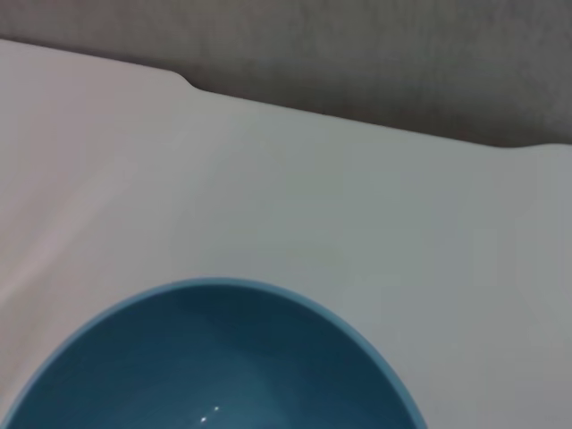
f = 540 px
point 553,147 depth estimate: 18.8 inches.
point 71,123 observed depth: 21.5 inches.
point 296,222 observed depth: 16.7 inches.
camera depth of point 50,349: 13.7 inches.
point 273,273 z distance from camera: 15.2 inches.
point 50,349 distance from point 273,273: 6.0 inches.
